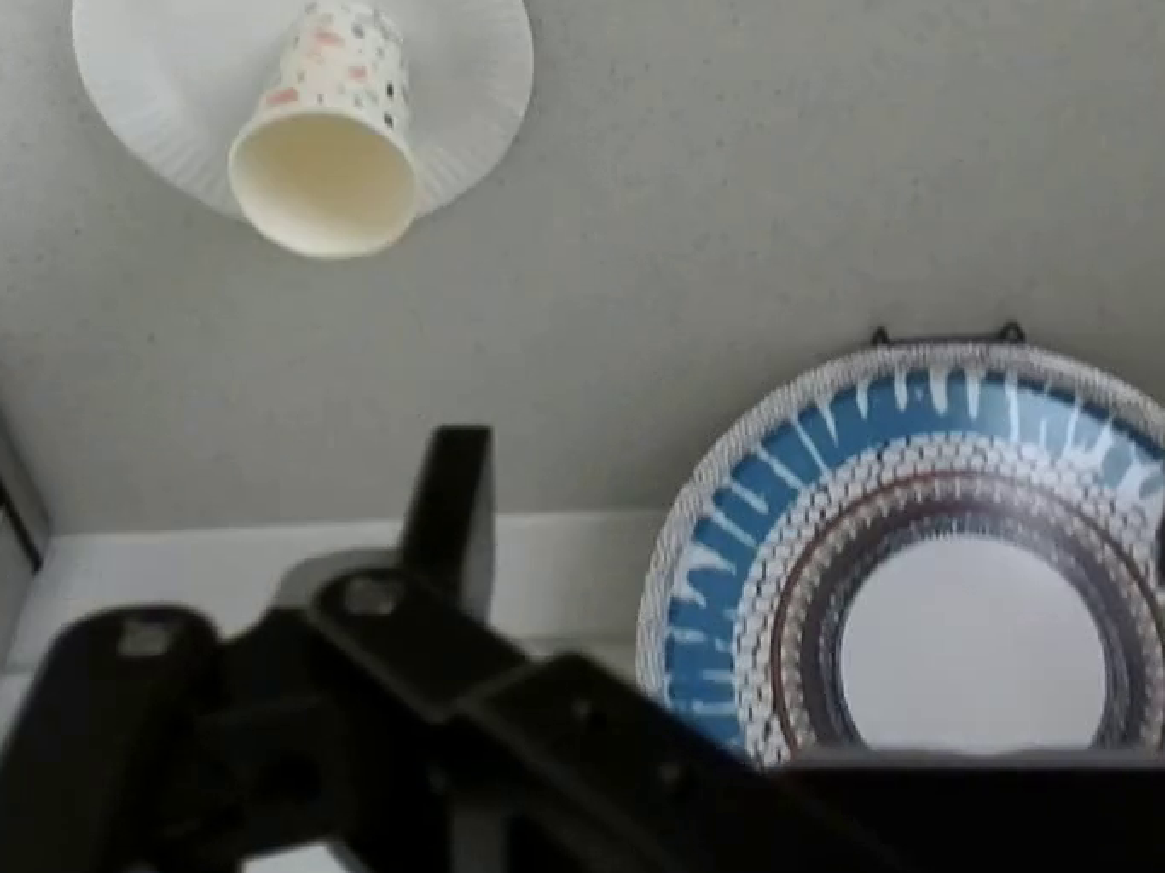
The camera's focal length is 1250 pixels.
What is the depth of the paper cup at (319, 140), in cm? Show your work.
Actual span ≈ 12.5 cm
Opposite edges: (307, 7), (331, 258)
Apparent span = √((331 - 307)² + (258 - 7)²) = 252 px
Depth = focal length × actual span / apparent span = 1250 × 12.5 / 252 = 62.0 cm
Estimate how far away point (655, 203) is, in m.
0.712
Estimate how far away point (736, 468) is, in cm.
80.4
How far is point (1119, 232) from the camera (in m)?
0.740
